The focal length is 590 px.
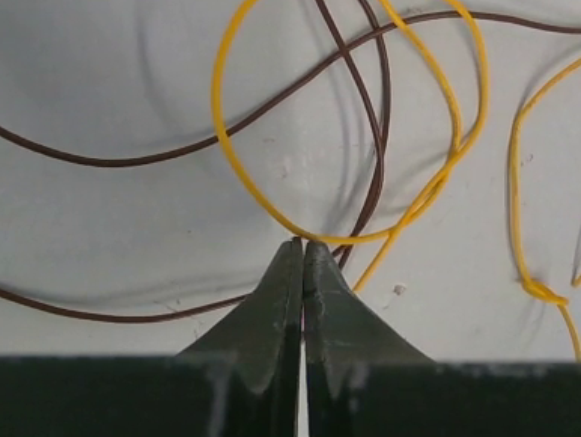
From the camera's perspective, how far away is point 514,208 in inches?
7.72

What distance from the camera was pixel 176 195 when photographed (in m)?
0.157

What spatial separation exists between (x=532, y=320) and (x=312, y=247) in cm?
11.7

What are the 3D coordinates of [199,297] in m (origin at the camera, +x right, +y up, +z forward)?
(-0.026, -0.022, 0.170)

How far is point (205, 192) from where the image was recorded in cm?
15.9

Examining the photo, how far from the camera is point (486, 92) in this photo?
178 millimetres

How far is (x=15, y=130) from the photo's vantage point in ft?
0.457

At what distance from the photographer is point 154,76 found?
14.5 centimetres

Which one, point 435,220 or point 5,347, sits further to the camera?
point 435,220

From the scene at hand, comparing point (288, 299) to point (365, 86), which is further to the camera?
point (365, 86)

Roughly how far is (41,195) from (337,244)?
8.3 cm

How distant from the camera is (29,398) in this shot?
0.034m

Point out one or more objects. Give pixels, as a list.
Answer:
- yellow cable (229,62)

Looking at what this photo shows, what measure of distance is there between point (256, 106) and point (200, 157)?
20 mm

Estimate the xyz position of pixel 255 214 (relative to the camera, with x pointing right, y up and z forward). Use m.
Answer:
(-0.010, 0.001, 0.166)

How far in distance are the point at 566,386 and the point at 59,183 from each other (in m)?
0.136

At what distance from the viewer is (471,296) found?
203mm

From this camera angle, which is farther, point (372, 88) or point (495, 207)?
point (495, 207)
